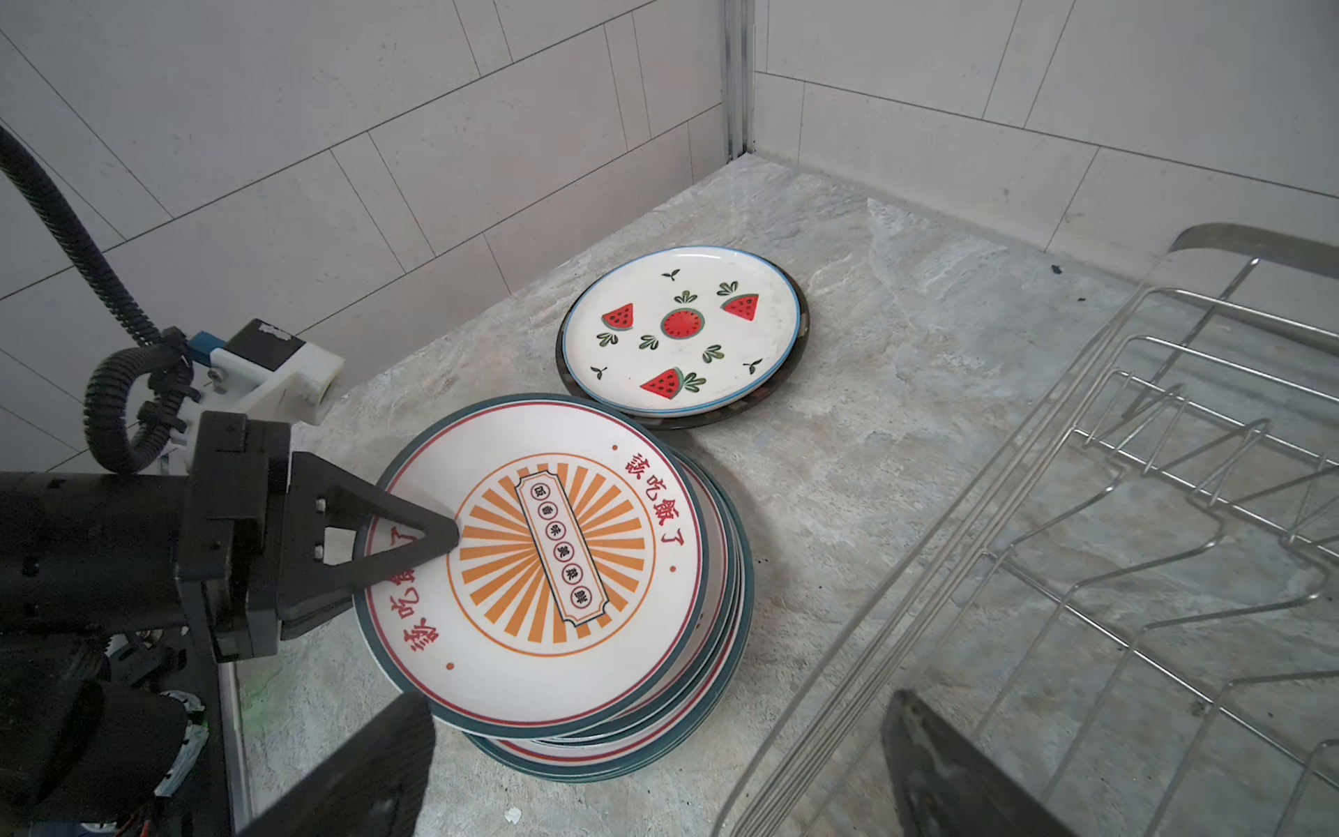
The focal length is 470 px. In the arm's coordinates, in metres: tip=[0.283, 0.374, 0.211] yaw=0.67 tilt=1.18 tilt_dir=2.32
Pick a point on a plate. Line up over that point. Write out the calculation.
Plate: at (537, 626)
Where the gripper would land: (706, 815)
Gap right in the image: about -0.073 m
Gap up in the image: about 0.067 m
Image right, in the arm's axes = (cos(yaw), sin(yaw)) = (cos(0.67), sin(0.67)) = (0.784, 0.621)
Image up, in the arm's axes = (-sin(yaw), cos(yaw)) = (-0.621, 0.784)
Move = gap right * image right + gap up * image up = -0.073 * (0.784, 0.621) + 0.067 * (-0.621, 0.784) = (-0.099, 0.007) m
Goal = tip + move = (0.283, 0.374) + (-0.099, 0.007) = (0.184, 0.381) m
Length of the move = sqrt((-0.099)^2 + 0.007^2) = 0.099 m
Already lined up (within 0.02 m)? 0.099 >= 0.02, so no
